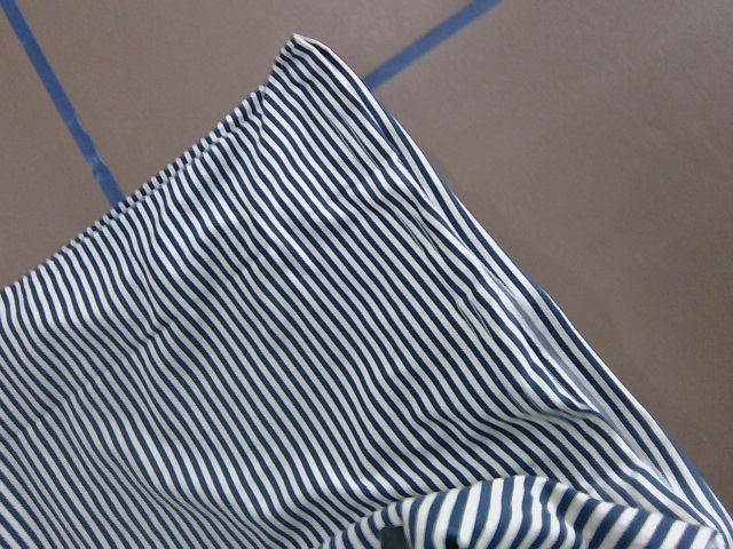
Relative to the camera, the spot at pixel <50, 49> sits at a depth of 33.7 centimeters.
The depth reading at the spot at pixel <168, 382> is 28.5 centimeters.
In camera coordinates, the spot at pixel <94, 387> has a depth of 29.3 centimeters.
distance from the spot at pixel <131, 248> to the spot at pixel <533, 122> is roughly 23.1 centimeters
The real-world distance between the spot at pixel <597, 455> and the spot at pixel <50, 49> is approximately 39.4 centimeters.
